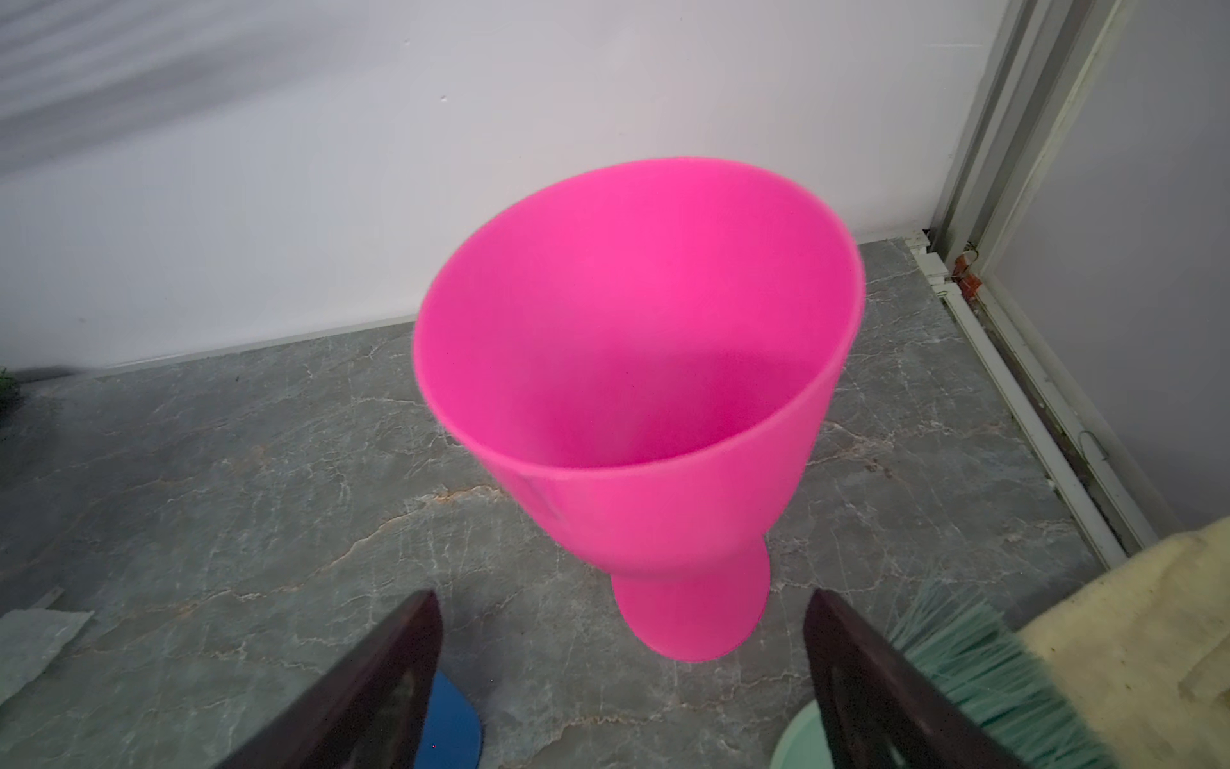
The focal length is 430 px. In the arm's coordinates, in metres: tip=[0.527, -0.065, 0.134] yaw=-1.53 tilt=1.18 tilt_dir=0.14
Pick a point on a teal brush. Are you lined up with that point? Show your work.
Teal brush: at (985, 665)
Going straight down, the gripper lands at: (684, 692)
Offset right in the picture ≈ 0.107 m
Offset up in the picture ≈ 0.004 m
Picture right, in the arm's axes = (cos(yaw), sin(yaw)) = (cos(-1.53), sin(-1.53)) = (0.041, -0.999)
Picture up, in the arm's axes = (-sin(yaw), cos(yaw)) = (0.999, 0.041)
Move = offset right · picture right + offset up · picture up = 0.107 · (0.041, -0.999) + 0.004 · (0.999, 0.041) = (0.008, -0.107) m
New position = tip + move = (0.527, -0.065) + (0.008, -0.107) = (0.535, -0.172) m
Distance to move = √(0.008² + (-0.107)²) = 0.107 m
Lined up (within 0.02 m)? 0.107 ≥ 0.02, so no
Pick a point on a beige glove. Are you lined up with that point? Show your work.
Beige glove: at (1131, 633)
Going straight down, the gripper lands at: (684, 692)
Offset right in the picture ≈ 0.161 m
Offset up in the picture ≈ 0.012 m
Picture right, in the arm's axes = (cos(yaw), sin(yaw)) = (cos(-1.53), sin(-1.53)) = (0.041, -0.999)
Picture up, in the arm's axes = (-sin(yaw), cos(yaw)) = (0.999, 0.041)
Move = offset right · picture right + offset up · picture up = 0.161 · (0.041, -0.999) + 0.012 · (0.999, 0.041) = (0.019, -0.160) m
New position = tip + move = (0.527, -0.065) + (0.019, -0.160) = (0.546, -0.225) m
Distance to move = √(0.019² + (-0.160)²) = 0.161 m
Lined up (within 0.02 m)? 0.161 ≥ 0.02, so no
